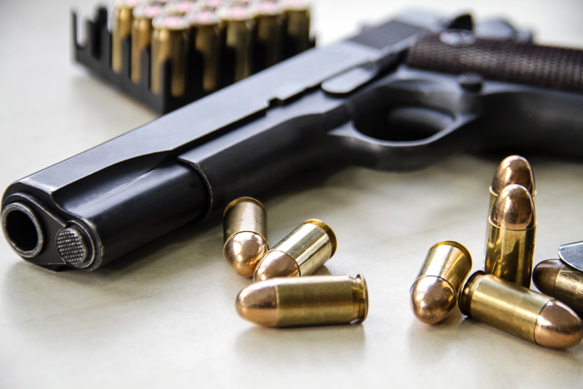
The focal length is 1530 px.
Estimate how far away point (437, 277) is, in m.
0.372
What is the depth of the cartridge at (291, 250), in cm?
38.4
